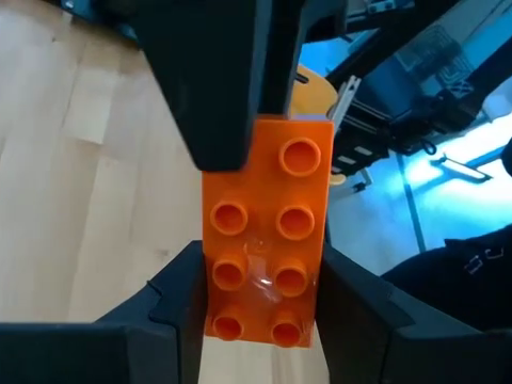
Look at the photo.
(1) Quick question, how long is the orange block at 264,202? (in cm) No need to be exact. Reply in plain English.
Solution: Best guess, 6 cm.
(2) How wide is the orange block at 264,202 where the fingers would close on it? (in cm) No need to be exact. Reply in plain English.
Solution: The orange block at 264,202: about 3 cm.
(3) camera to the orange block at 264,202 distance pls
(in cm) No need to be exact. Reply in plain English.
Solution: Around 9 cm.
